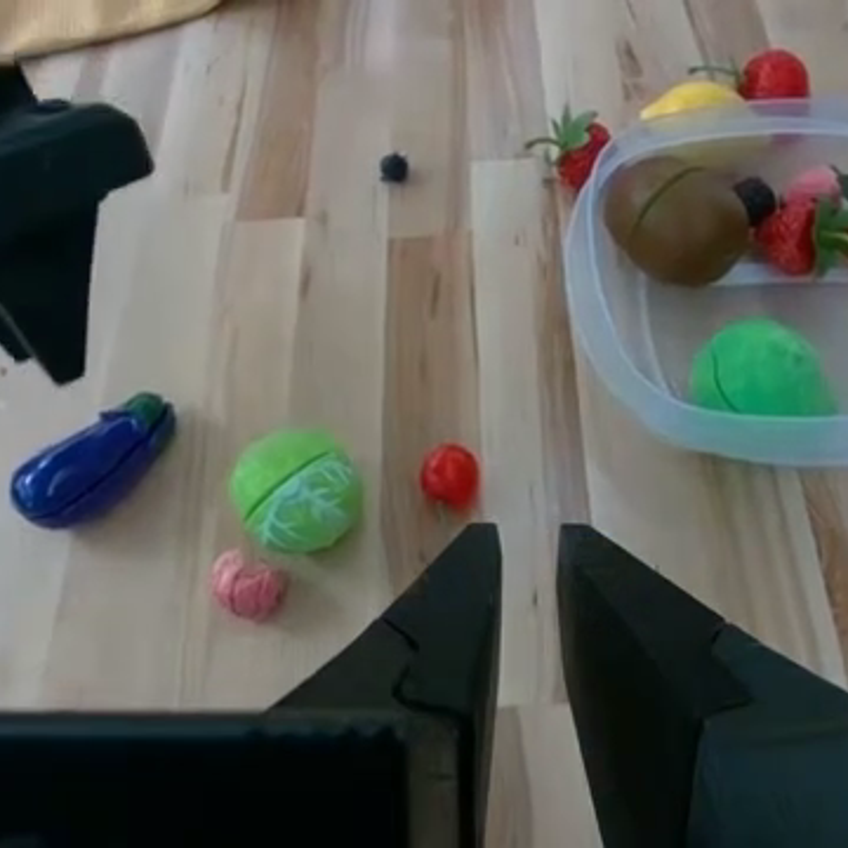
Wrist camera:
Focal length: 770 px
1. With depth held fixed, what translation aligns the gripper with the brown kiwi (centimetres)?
right 7.7 centimeters, up 3.3 centimeters
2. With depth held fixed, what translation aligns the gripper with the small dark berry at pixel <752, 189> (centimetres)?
right 11.8 centimeters, up 4.0 centimeters
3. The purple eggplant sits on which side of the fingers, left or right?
left
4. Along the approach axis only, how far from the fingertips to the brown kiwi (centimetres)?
25.5 centimeters
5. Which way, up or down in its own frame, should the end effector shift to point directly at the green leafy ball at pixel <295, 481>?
down
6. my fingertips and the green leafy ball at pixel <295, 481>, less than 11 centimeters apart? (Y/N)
N
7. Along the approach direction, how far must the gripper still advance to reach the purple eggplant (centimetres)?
19.0 centimeters
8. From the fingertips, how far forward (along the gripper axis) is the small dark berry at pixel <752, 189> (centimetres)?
27.2 centimeters
